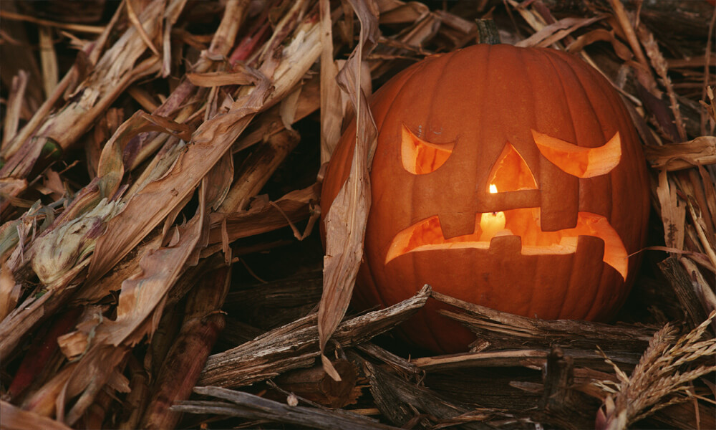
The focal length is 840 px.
<question>Find the depth of the carved mouth. Answer in a sentence.</question>
<answer>In camera coordinates, the carved mouth has a depth of 77.4 centimetres.</answer>
<question>what depth is the spot at (98, 273) at
Answer in a sentence.</question>
<answer>The range from the camera to the spot at (98, 273) is 73.9 centimetres.</answer>
<question>Please tell me whether the spot at (606, 268) or the spot at (291, 127) is farther from the camera. Answer in a sentence.</question>
<answer>Measured from the camera, the farther of the spot at (606, 268) and the spot at (291, 127) is the spot at (291, 127).</answer>
<question>Give me the range from the camera to the carved eye at pixel (580, 155). Answer in a sentence.</question>
<answer>From where the picture was taken, the carved eye at pixel (580, 155) is about 78.7 centimetres away.</answer>
<question>What's the camera's distance to the carved pumpkin at pixel (499, 188)? Answer in a sentence.</question>
<answer>In camera coordinates, the carved pumpkin at pixel (499, 188) has a depth of 77.5 centimetres.</answer>
<question>What is the distance between the camera and the spot at (153, 267)? Answer in a sentence.</question>
<answer>The camera is separated from the spot at (153, 267) by 71.7 centimetres.</answer>
<question>Estimate the true distance between the carved mouth at pixel (514, 227) and the carved pumpkin at pixel (499, 188). Answer in a sentence.</question>
<answer>The carved pumpkin at pixel (499, 188) lies at a distance from the carved mouth at pixel (514, 227) of about 3.8 centimetres.</answer>
